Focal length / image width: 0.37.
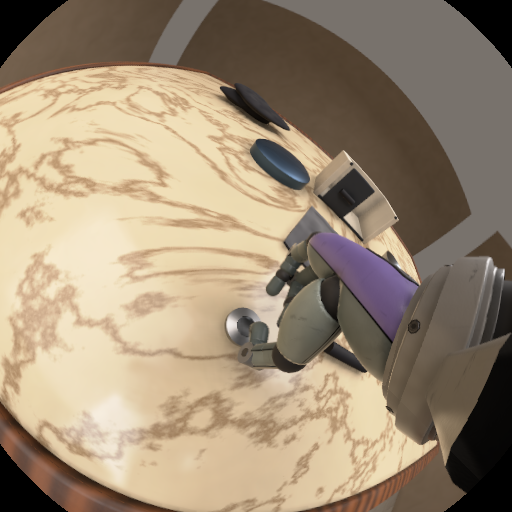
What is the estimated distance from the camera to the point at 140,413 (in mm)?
85

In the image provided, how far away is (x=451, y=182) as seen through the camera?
250.7 centimetres

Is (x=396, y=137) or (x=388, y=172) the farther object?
(x=388, y=172)

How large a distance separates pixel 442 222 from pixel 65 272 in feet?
19.161

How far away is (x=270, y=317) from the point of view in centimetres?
19.4

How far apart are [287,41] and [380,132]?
2643mm

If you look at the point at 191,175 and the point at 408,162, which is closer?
the point at 191,175

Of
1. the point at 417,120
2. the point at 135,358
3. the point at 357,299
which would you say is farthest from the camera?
the point at 417,120

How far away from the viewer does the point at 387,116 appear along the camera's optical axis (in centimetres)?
241.5

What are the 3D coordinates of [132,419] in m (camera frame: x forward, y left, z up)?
(0.078, 0.086, -0.114)

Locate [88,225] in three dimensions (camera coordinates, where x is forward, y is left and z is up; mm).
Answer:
(127, 154, 28)

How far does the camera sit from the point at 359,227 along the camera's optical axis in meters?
0.533

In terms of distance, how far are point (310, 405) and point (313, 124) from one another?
4.244m

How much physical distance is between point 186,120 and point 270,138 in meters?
0.304

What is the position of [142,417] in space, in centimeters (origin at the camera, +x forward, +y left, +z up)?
(8.3, 8.0, -11.4)

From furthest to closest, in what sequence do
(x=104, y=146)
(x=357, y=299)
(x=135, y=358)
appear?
(x=104, y=146) > (x=135, y=358) > (x=357, y=299)

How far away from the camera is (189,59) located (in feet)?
8.464

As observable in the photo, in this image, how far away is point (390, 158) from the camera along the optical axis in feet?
9.675

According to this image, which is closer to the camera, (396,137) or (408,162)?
(396,137)

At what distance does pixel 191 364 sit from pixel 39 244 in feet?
0.561

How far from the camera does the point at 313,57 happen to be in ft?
6.954

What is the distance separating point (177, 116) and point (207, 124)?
0.241ft

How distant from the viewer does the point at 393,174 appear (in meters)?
3.131
